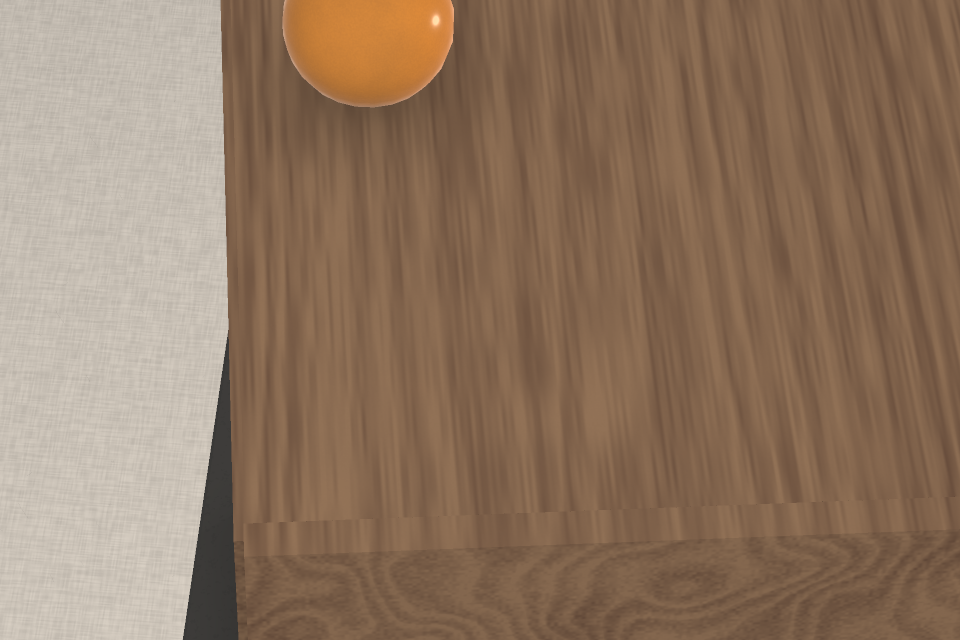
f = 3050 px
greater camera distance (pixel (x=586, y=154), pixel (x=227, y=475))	pixel (x=227, y=475)
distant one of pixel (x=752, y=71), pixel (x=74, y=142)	pixel (x=74, y=142)
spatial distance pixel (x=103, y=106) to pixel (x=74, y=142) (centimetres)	5
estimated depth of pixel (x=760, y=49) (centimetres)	122
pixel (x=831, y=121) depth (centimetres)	119
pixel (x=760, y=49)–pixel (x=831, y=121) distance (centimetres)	5
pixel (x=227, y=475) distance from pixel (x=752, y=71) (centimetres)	74
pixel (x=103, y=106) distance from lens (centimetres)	304
